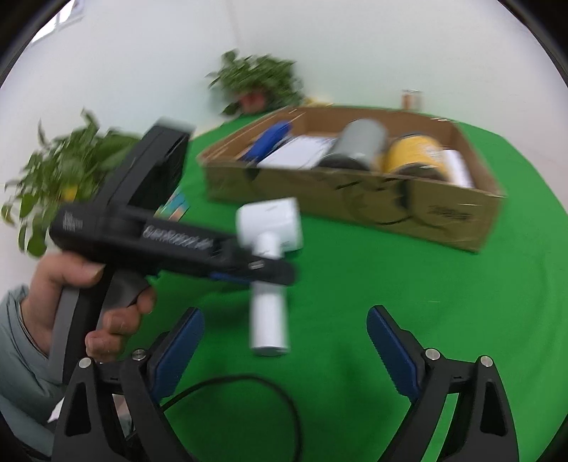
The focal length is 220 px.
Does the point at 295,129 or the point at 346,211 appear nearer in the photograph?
the point at 346,211

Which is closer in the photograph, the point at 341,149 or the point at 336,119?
the point at 341,149

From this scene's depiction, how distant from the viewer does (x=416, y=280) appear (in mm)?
180

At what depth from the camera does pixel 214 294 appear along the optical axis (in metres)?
0.220

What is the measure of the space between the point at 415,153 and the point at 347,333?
0.186 m

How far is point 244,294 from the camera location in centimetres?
21.2

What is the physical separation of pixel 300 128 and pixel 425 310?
462mm

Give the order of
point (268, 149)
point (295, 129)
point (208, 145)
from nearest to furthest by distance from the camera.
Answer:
point (268, 149) → point (295, 129) → point (208, 145)

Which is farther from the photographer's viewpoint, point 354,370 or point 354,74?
point 354,74

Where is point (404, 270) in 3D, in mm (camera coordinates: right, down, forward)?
(118, 23, 191)

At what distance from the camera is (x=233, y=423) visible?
0.124 m

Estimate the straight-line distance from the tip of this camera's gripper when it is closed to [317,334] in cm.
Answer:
5.9

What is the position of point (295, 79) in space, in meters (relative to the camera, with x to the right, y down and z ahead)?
(0.061, -0.835, 0.862)

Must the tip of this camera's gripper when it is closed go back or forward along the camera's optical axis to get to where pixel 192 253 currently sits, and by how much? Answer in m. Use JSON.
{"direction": "back", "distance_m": 0.030}

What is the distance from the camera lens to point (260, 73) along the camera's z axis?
0.749m

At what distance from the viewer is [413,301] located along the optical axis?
0.166 meters

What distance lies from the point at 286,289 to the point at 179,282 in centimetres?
13.4

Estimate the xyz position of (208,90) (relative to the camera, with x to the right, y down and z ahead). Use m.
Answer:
(-0.372, -0.769, 0.832)

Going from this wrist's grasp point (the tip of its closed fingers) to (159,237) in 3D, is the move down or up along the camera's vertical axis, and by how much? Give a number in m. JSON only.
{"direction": "up", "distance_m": 0.041}

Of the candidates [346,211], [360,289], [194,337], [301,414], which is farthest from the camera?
[346,211]

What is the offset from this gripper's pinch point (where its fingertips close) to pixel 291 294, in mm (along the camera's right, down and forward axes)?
(7, 8, 72)

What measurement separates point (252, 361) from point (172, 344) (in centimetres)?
10.5

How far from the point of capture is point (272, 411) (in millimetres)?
129

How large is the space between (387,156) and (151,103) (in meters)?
0.916

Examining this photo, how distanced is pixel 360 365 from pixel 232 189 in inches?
10.92

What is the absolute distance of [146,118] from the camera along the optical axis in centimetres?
64.8

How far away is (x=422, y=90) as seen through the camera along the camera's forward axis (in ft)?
2.041
